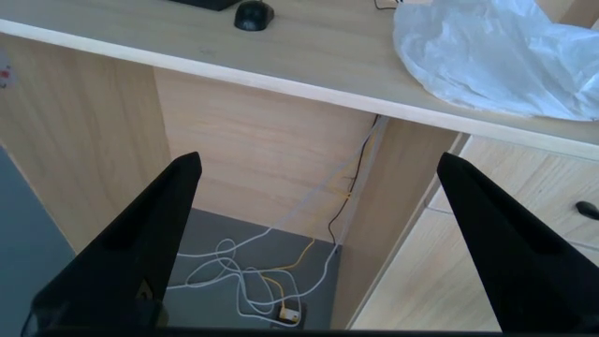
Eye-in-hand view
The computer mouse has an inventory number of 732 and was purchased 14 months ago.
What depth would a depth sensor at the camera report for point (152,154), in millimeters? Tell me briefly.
1052 millimeters.
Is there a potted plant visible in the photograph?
No, there is no potted plant visible.
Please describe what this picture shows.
The picture shows a light wood desk with a black computer mouse and a translucent white plastic bag on top, tangled cables on the grey floor beneath it, and dark gripper fingers in the foreground.
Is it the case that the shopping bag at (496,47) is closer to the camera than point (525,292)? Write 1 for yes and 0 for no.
0
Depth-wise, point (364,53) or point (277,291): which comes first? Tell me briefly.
Going with point (364,53).
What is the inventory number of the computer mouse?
Inventory number 732
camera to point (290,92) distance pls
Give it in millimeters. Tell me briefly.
The camera is 363 millimeters from point (290,92).
